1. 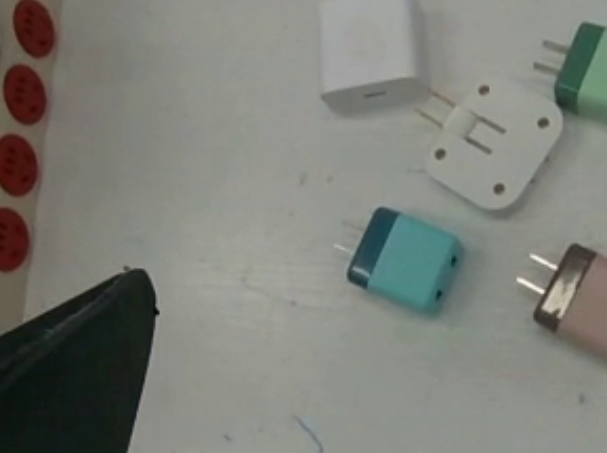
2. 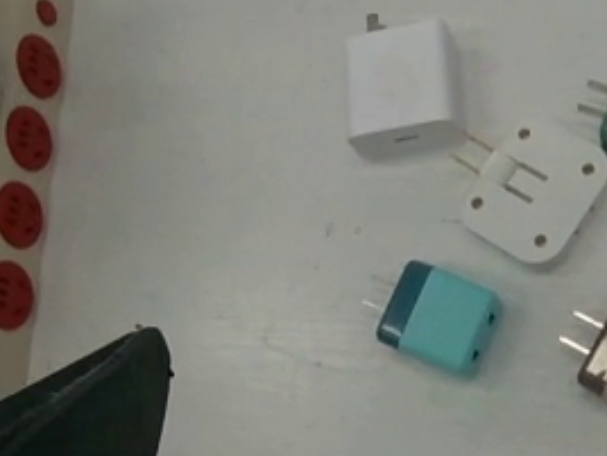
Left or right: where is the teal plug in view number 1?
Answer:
Right.
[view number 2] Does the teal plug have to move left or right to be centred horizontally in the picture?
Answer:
Left.
